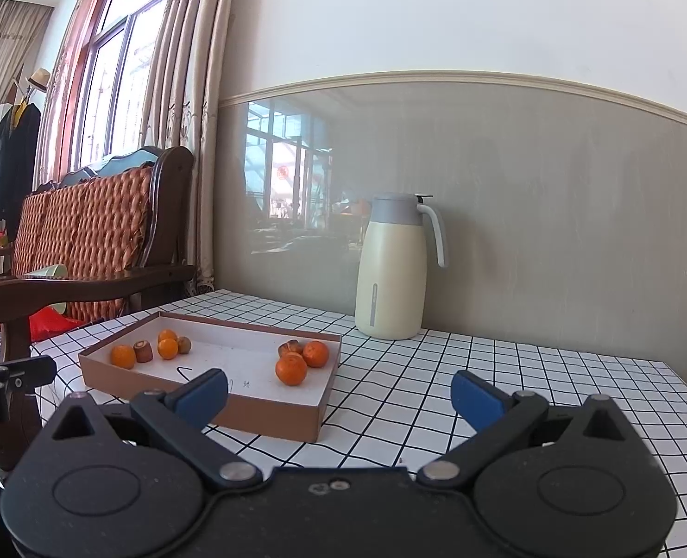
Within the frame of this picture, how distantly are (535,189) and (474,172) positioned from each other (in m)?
0.13

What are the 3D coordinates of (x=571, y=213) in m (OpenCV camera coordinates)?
(0.461, -0.136, 0.582)

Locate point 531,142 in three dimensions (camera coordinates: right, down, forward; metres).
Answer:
(0.384, -0.283, 0.595)

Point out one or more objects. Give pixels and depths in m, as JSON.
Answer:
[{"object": "cream thermos jug", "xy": [391, 273], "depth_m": 0.614}, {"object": "shallow brown cardboard tray", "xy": [266, 416], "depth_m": 0.323}, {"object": "brown fruit", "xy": [290, 347], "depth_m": 0.495}, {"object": "wooden armchair", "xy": [85, 236], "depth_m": 0.927}]

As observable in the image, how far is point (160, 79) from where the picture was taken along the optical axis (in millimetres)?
870

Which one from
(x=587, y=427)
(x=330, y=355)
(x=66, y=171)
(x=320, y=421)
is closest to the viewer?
(x=587, y=427)

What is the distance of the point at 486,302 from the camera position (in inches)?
26.74

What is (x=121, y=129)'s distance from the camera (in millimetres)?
1322

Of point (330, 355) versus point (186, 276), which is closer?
point (330, 355)

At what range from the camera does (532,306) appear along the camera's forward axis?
64.0cm

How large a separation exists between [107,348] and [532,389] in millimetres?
628

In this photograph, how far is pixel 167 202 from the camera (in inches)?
32.78

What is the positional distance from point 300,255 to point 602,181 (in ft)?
2.37

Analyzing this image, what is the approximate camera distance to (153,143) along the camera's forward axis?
91.2cm

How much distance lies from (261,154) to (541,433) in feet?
2.98

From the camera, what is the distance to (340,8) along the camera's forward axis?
2.369 feet

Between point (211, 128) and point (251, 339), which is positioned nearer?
point (251, 339)

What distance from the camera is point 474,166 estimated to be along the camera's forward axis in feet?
2.14
